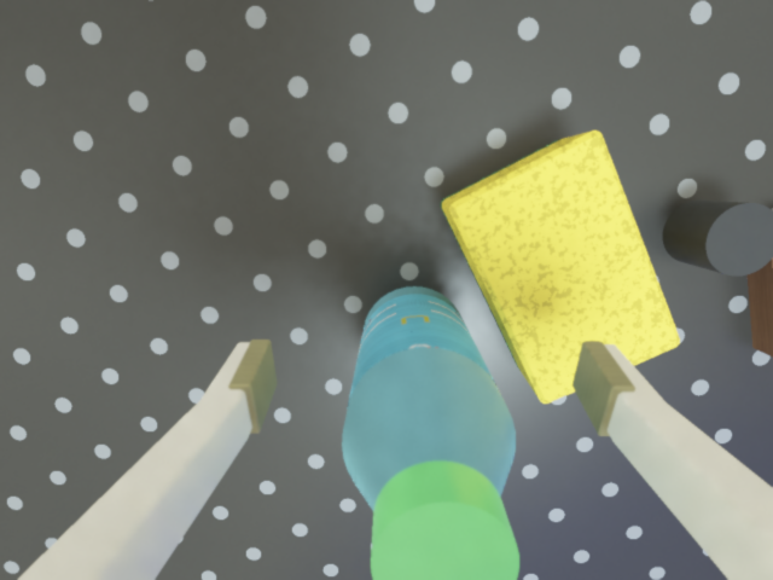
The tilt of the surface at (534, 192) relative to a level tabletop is 0°.
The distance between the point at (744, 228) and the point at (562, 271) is 0.08 m.
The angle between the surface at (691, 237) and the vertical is 0°.
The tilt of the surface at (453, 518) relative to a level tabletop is 0°.
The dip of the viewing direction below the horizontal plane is 76°.
